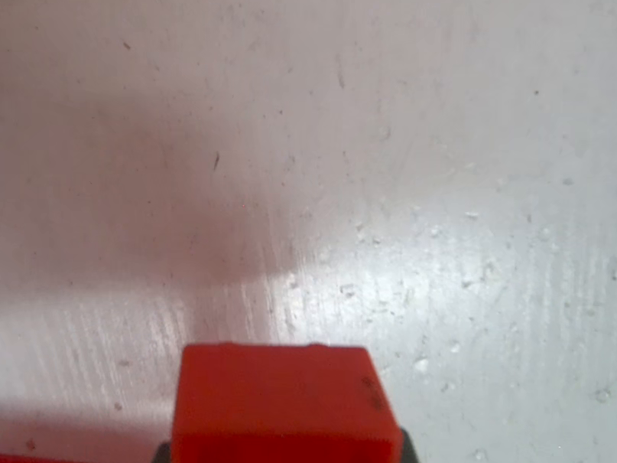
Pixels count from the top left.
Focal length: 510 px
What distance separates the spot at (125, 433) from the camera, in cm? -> 13.8 centimetres
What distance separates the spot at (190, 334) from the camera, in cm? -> 13.2 centimetres
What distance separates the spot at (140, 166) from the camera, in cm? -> 11.4 centimetres
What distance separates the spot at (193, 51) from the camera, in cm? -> 10.8 centimetres
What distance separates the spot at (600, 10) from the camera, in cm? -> 12.5 centimetres
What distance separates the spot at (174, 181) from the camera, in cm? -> 11.7 centimetres
